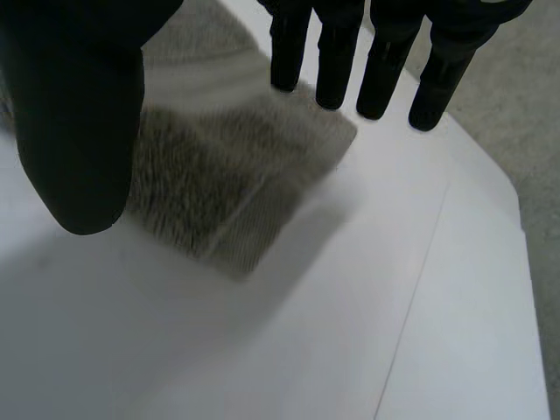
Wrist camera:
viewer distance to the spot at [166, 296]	13.0 cm
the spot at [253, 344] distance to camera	13.9 cm
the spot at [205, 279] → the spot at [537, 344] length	29.2 cm
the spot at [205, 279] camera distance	14.2 cm
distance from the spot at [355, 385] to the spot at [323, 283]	4.9 cm
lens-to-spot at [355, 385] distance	15.6 cm
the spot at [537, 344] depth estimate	28.0 cm
